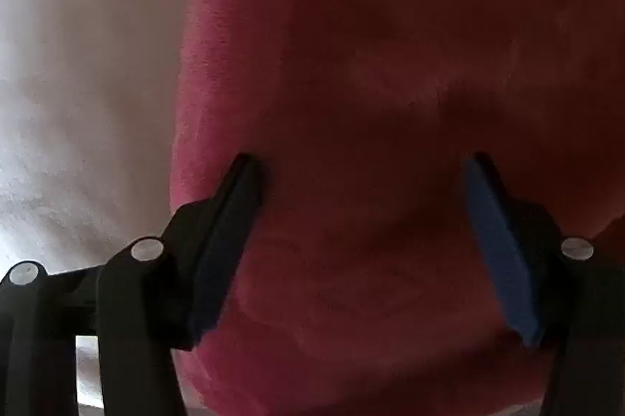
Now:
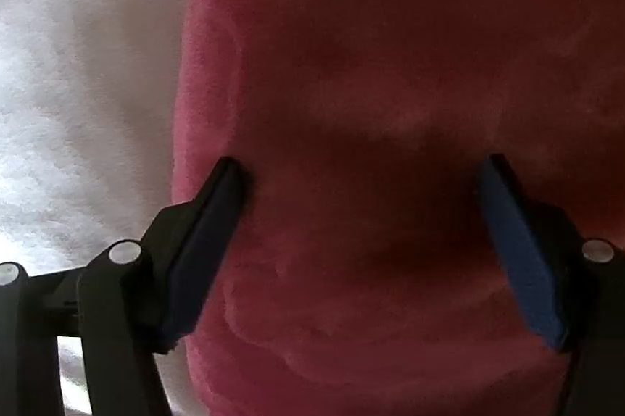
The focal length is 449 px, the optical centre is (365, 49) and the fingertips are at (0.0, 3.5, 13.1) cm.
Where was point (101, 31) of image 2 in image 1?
[83, 20]
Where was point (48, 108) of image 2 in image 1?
[34, 97]
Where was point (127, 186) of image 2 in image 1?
[112, 166]
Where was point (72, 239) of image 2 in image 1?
[60, 223]
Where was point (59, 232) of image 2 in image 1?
[47, 217]
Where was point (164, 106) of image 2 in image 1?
[146, 89]
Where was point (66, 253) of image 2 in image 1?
[54, 238]
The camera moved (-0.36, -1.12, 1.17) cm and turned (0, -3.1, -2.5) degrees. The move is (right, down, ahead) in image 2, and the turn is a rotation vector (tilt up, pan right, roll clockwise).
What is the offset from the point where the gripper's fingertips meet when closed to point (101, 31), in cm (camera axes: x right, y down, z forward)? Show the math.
Match in image 1: (83, 20)
Lens distortion: too large to triangulate
Depth by eye ≈ 17.8 cm
Right of the camera ≈ -12.0 cm
Down from the camera ≈ -0.8 cm
From the fingertips = (right, down, depth) - fingertips = (-12.0, -0.8, 17.8) - (0.0, 3.5, 13.1) = (-12.0, -4.3, 4.7) cm
Between the fingers? no
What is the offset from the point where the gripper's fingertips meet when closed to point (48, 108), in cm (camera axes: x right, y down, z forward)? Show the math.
Match in image 1: (34, 97)
Lens distortion: too large to triangulate
Depth by eye ≈ 16.9 cm
Right of the camera ≈ -14.8 cm
Down from the camera ≈ 2.7 cm
From the fingertips = (right, down, depth) - fingertips = (-14.8, 2.7, 16.9) - (0.0, 3.5, 13.1) = (-14.8, -0.8, 3.8) cm
Between the fingers? no
